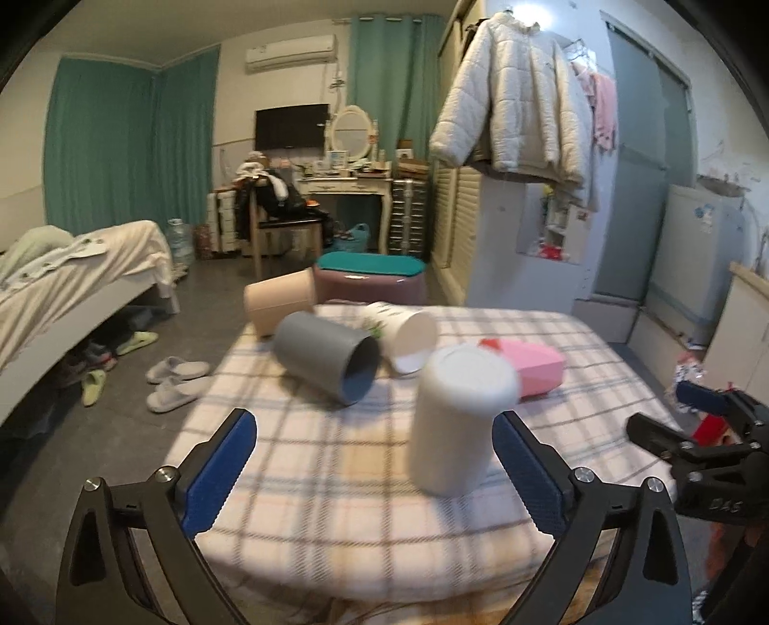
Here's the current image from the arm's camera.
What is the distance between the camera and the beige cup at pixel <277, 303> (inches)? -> 14.1 inches
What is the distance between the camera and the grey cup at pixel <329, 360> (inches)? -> 10.3 inches
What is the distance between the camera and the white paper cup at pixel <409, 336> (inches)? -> 12.6 inches
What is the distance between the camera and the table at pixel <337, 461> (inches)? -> 8.9 inches
